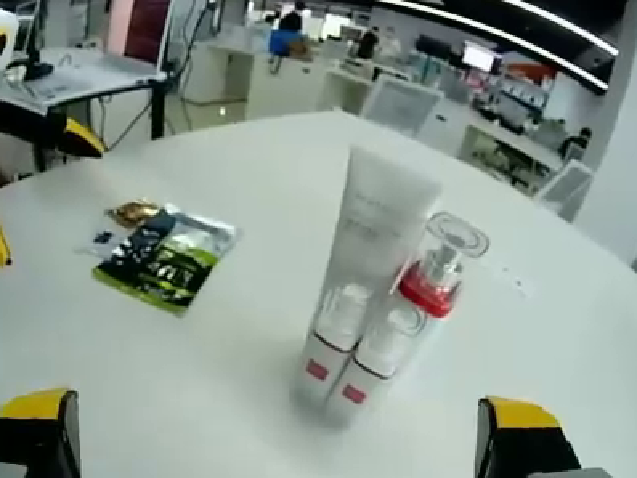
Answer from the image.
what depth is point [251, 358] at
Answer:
Along the camera's viewing axis, point [251, 358] is 27.4 centimetres out.
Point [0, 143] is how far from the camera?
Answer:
Point [0, 143] is at a depth of 106.4 centimetres.
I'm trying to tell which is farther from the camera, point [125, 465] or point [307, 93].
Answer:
Between point [125, 465] and point [307, 93], the one lying at greater depth is point [307, 93].
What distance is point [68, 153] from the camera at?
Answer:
The range from the camera to point [68, 153] is 23.5 centimetres.
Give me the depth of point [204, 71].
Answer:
The depth of point [204, 71] is 328.7 centimetres.
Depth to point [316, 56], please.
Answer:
The depth of point [316, 56] is 280.9 centimetres.
